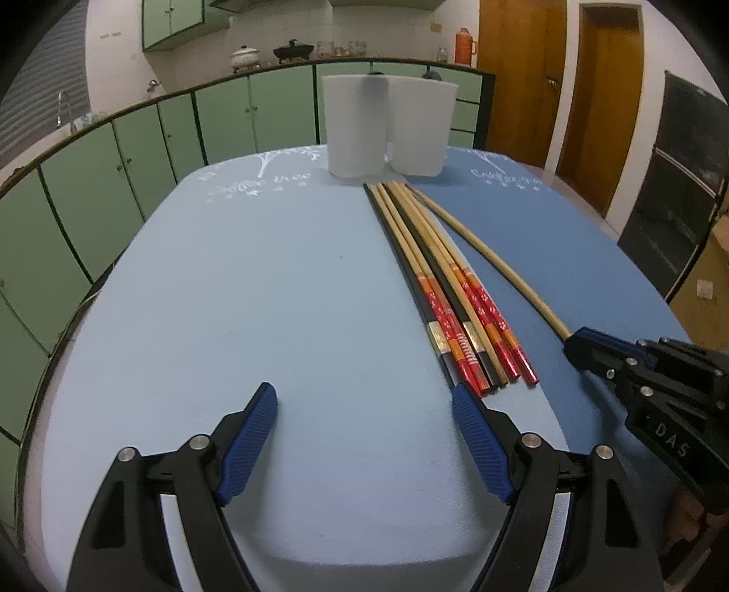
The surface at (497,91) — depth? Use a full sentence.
The surface at (497,91) appears at a camera distance of 164.5 cm.

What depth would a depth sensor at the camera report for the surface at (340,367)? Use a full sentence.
The range from the camera to the surface at (340,367) is 13.3 cm.

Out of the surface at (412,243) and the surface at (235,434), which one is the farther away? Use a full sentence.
Given the surface at (412,243) and the surface at (235,434), the farther one from the lens is the surface at (412,243).

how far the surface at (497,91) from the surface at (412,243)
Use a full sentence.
In the real scene, the surface at (497,91) and the surface at (412,243) are separated by 259.0 cm, point to point.

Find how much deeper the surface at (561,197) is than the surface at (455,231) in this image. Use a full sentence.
From the camera, the surface at (561,197) is more distant than the surface at (455,231) by 9.0 cm.

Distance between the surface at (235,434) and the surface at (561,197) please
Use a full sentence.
Taking depth into account, the surface at (235,434) and the surface at (561,197) are 45.1 cm apart.

